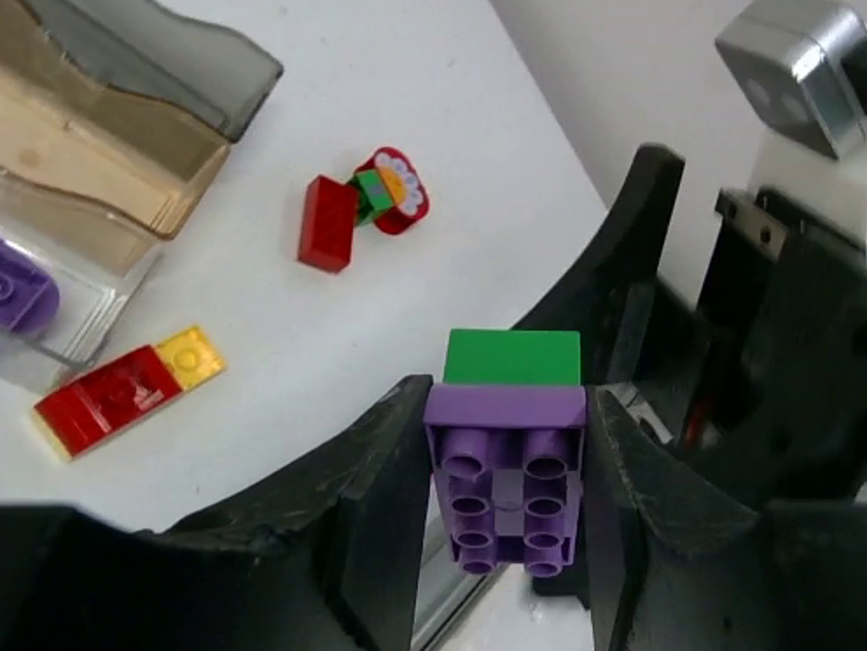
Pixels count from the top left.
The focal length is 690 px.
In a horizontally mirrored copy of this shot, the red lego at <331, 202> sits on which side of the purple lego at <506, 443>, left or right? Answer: Right
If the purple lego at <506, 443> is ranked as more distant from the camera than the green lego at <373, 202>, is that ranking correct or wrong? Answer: Wrong
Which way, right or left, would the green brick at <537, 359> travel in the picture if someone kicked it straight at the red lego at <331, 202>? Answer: Left
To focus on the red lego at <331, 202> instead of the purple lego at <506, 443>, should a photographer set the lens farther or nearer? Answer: Farther
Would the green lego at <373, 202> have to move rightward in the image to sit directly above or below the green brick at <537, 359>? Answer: Yes
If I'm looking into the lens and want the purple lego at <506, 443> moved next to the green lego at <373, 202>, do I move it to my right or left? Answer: Right
